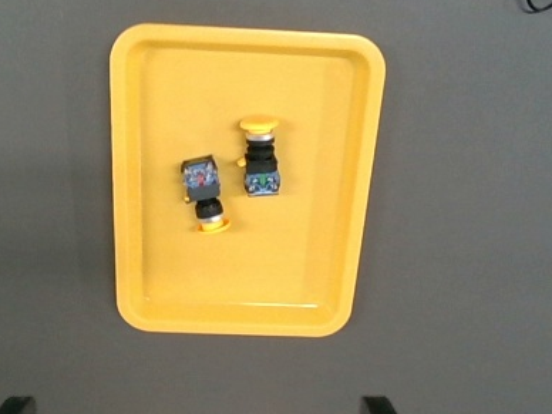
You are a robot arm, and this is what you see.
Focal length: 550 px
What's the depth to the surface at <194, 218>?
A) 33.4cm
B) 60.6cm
B
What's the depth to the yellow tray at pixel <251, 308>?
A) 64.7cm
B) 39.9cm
A
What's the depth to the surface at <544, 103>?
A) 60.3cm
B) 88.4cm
A
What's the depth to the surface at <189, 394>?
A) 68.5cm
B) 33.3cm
A
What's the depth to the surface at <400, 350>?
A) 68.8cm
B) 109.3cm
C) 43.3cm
A
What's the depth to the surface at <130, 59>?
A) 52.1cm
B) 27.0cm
A
